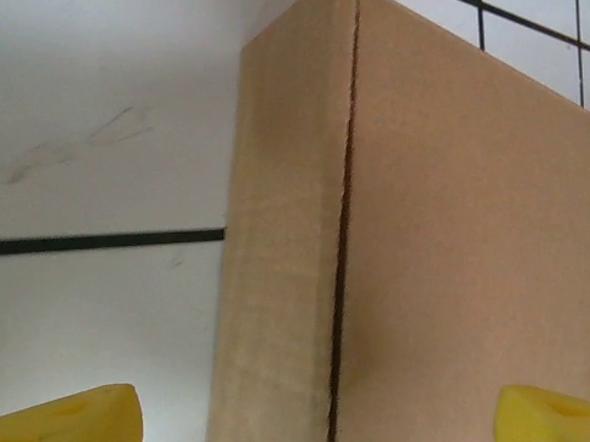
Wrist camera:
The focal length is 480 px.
What distance is the spot at pixel (420, 224) from the camera at? I need it in cm. Approx. 11.9 cm.
Roughly how far is the spot at pixel (145, 431) from the spot at pixel (420, 224) in the actual scene? I need it in cm. Approx. 9.0 cm.
how far away is the spot at pixel (548, 265) from the camera in this shot
I need it in cm. Approx. 15.4 cm.
Give me the direct distance from the spot at pixel (276, 408) to the spot at pixel (9, 314). I need it in cm. Approx. 6.5 cm.
Estimate the camera's range to the spot at pixel (393, 225). I need it in cm. Approx. 11.3 cm.
how far is it the spot at pixel (393, 225) to the spot at pixel (548, 265)
I need it in cm. Approx. 7.4 cm.
Could you estimate how far the spot at pixel (145, 431) is from the camera? I need it in cm. Approx. 12.6 cm.
